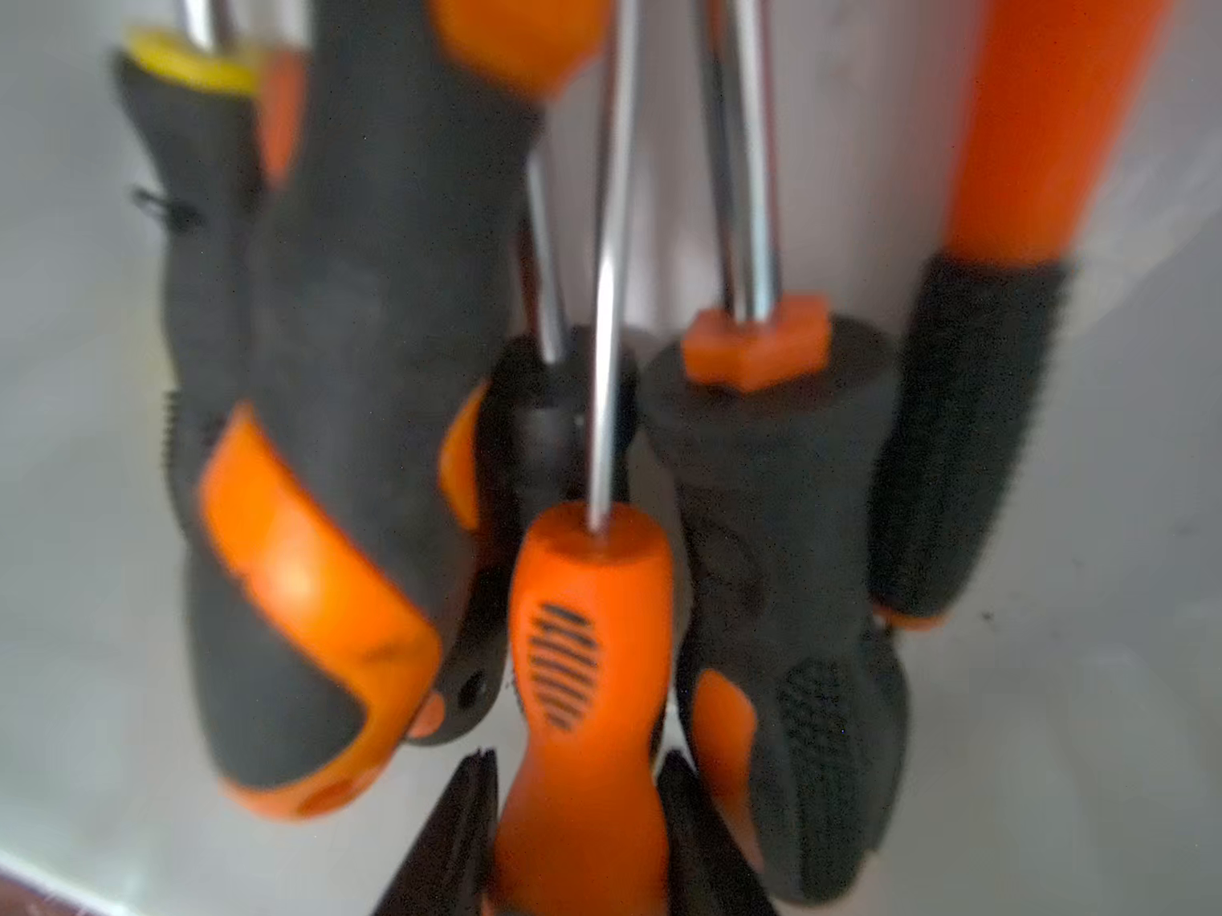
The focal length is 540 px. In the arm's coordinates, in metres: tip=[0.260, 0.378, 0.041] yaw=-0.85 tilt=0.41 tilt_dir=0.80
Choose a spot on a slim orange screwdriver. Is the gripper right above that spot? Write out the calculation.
Slim orange screwdriver: at (580, 851)
Going straight down, the gripper lands at: (575, 784)
Offset right in the image ≈ 0.002 m
Offset up in the image ≈ 0.007 m, ignoring height (the point only appears below the landing spot because of the viewpoint)
Image right, in the arm's axes = (cos(yaw), sin(yaw)) = (cos(-0.85), sin(-0.85)) = (0.660, -0.751)
Image up, in the arm's axes = (-sin(yaw), cos(yaw)) = (0.751, 0.660)
Move = offset right × image right + offset up × image up = 0.002 × (0.660, -0.751) + 0.007 × (0.751, 0.660) = (0.007, 0.003) m
Goal = tip + move = (0.260, 0.378) + (0.007, 0.003) = (0.267, 0.381) m
Distance to move = √(0.007² + 0.003²) = 0.008 m
Lined up (within 0.02 m)? 0.008 < 0.02, so yes
